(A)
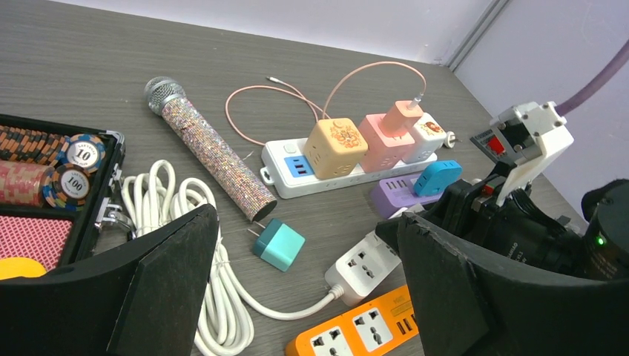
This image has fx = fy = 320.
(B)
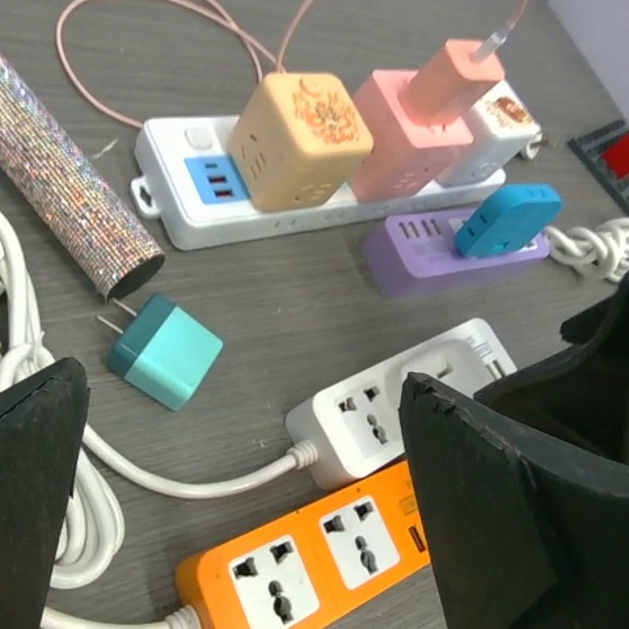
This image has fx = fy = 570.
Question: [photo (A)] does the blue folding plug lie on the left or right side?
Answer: Right

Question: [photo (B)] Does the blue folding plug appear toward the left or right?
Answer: Left

